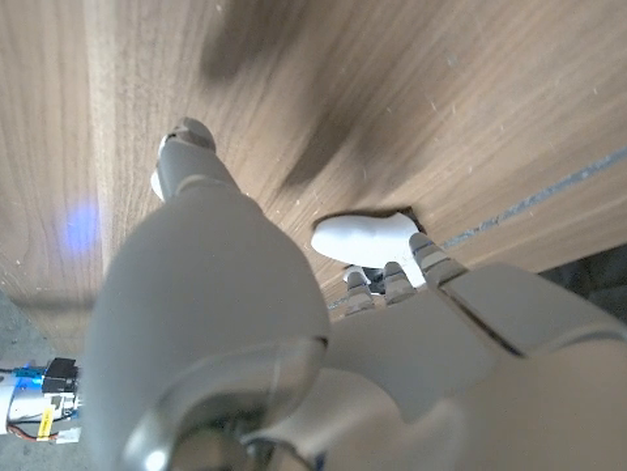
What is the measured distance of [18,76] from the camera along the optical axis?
15.5 cm

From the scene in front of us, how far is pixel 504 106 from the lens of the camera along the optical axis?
0.603ft

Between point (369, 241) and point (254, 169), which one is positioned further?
point (369, 241)

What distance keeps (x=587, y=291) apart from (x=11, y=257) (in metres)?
0.760

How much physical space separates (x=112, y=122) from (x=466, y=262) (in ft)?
1.433

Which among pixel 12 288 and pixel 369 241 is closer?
pixel 369 241

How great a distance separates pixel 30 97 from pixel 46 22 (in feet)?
0.162

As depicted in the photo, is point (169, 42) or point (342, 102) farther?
point (342, 102)

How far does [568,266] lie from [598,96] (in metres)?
0.389

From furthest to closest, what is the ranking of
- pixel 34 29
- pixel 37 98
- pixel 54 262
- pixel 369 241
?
pixel 54 262, pixel 369 241, pixel 37 98, pixel 34 29

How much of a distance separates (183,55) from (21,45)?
72 millimetres

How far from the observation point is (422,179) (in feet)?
0.798

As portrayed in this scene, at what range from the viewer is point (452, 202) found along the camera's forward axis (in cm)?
27.6

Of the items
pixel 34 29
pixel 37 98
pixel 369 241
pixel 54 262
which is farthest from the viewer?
pixel 54 262

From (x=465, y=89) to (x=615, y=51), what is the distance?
7.7 centimetres

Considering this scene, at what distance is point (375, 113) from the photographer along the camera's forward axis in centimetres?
18.4

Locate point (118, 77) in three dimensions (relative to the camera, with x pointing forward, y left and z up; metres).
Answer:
(0.158, 0.102, 0.076)

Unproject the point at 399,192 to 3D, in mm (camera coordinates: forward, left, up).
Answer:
(258, -77, 35)

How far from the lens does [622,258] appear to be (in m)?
0.410

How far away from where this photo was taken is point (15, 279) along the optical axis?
36.6 centimetres

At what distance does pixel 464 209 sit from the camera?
29.1 cm

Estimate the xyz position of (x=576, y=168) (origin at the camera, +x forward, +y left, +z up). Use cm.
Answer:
(24.1, -22.4, 5.2)

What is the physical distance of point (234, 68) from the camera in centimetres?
15.6
